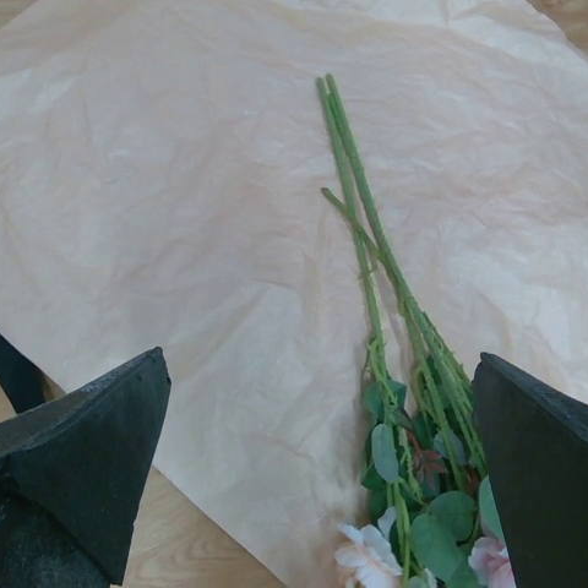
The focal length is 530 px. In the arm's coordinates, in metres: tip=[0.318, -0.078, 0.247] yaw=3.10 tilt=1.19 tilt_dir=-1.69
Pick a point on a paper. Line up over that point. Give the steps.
Paper: at (97, 168)
Spot straight below the gripper: (255, 418)
Error right in the picture ≈ -0.123 m
Error up in the picture ≈ 0.171 m
Picture right, in the arm's axes = (cos(yaw), sin(yaw)) = (cos(3.10), sin(3.10)) = (-0.999, 0.042)
Picture up, in the arm's axes = (-sin(yaw), cos(yaw)) = (-0.042, -0.999)
Move = error right × picture right + error up × picture up = -0.123 × (-0.999, 0.042) + 0.171 × (-0.042, -0.999) = (0.116, -0.176) m
New position = tip + move = (0.318, -0.078) + (0.116, -0.176) = (0.434, -0.254) m
Length of the move = √(0.116² + (-0.176)²) = 0.211 m
Lined up already (within 0.02 m)? 0.211 ≥ 0.02, so no
